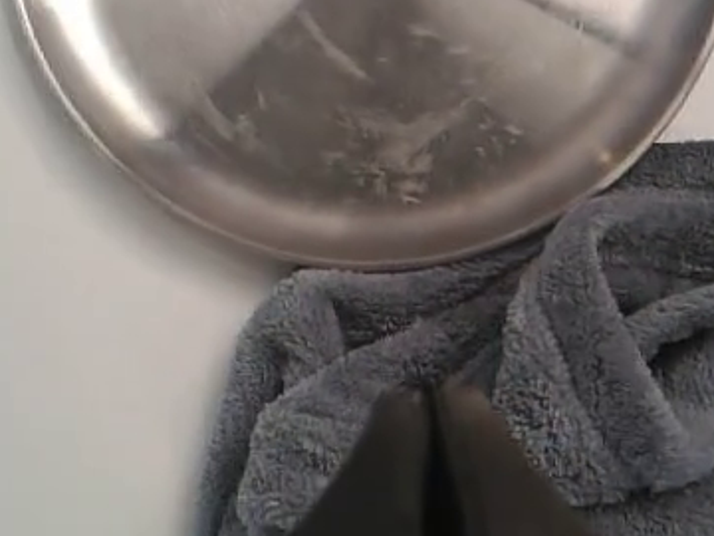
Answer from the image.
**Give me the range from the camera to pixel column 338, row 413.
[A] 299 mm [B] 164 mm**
A

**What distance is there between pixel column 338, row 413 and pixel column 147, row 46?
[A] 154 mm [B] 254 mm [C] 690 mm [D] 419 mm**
A

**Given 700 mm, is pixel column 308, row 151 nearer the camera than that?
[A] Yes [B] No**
A

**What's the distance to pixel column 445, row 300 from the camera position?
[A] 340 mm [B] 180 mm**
A

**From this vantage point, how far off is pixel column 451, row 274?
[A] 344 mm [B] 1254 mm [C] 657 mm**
A

